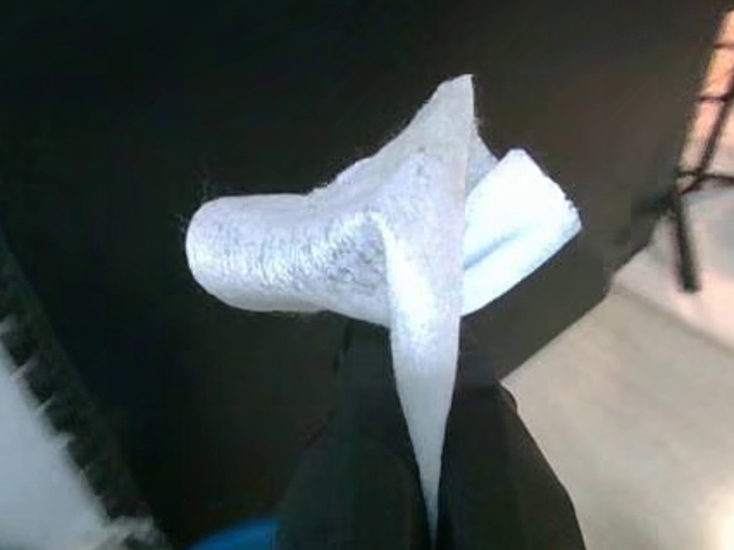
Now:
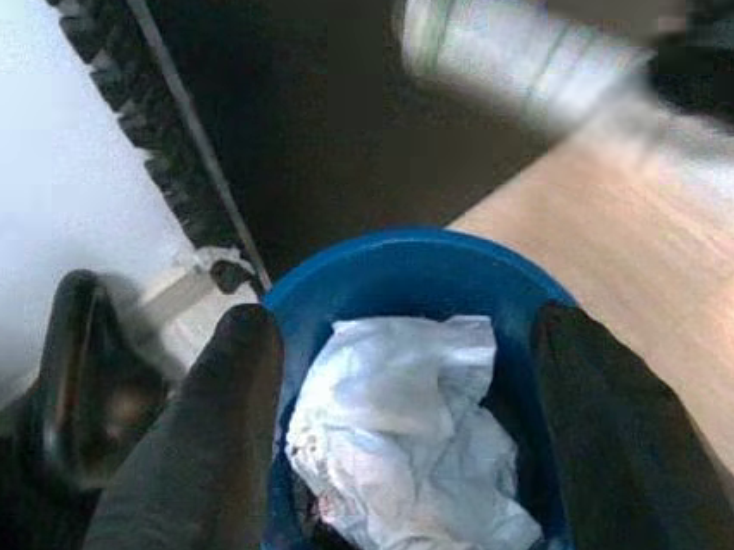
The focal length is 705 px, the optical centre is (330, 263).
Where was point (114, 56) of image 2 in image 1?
[37, 367]
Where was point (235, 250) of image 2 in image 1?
[149, 520]
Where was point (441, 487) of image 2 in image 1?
out of view
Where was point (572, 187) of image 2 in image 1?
hidden
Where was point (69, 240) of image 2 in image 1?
out of view
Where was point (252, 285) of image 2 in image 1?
out of view
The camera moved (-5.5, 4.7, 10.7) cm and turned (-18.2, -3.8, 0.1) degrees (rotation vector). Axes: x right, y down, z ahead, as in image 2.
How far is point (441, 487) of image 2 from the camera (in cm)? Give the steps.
Match in image 1: out of view, so can't triangulate
Depth ≈ 58.6 cm
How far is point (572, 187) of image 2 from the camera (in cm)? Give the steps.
Match in image 1: hidden, so can't triangulate
Depth ≈ 87.3 cm
